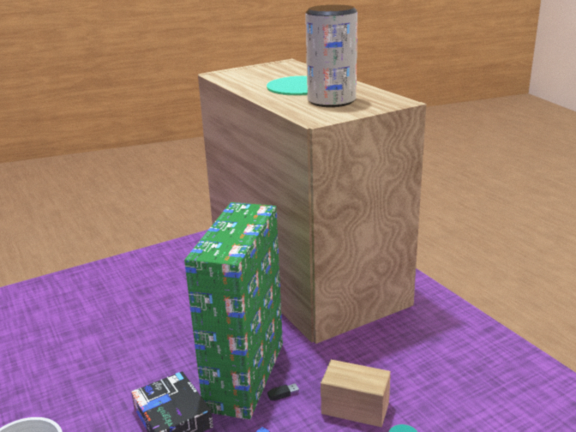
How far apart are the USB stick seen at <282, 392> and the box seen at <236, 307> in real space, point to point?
6in

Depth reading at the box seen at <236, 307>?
27in

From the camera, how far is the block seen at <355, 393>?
29in

